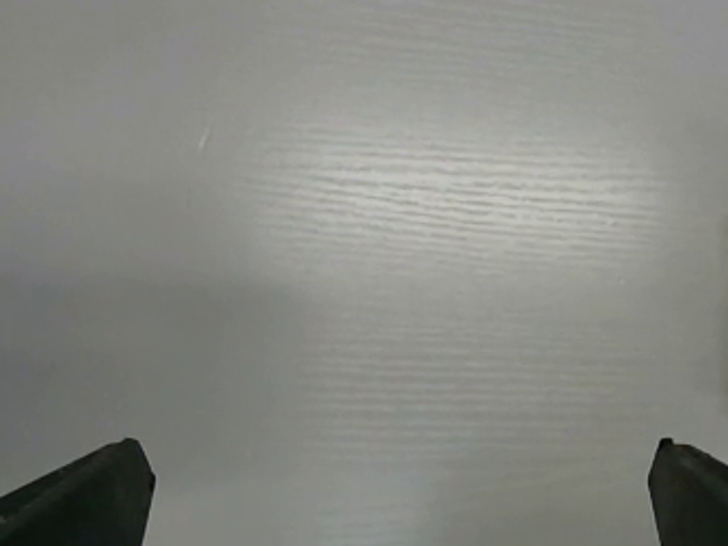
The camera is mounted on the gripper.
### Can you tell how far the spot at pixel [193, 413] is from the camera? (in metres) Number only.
0.285

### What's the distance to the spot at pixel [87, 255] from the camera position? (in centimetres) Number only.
27.1

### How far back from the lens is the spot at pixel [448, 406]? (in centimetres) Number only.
30.6

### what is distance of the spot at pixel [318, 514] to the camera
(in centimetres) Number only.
30.0

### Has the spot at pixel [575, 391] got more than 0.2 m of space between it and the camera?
yep

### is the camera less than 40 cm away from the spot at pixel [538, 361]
yep

